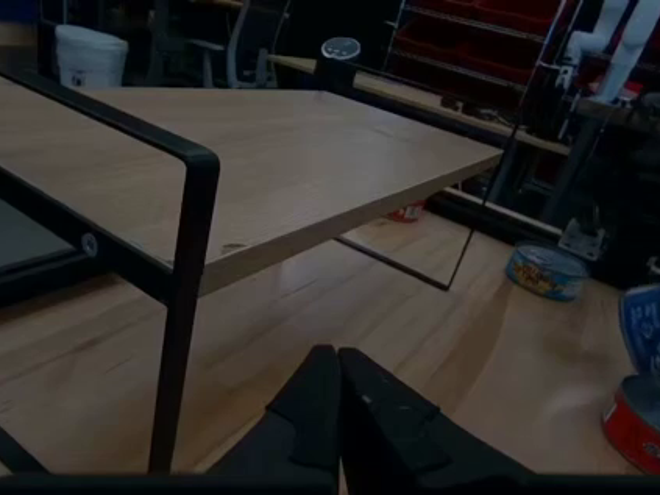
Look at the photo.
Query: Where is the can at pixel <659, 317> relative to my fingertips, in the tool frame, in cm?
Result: 25.8 to the right; 9.4 down; 24.6 forward
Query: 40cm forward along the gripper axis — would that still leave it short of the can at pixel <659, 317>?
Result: no
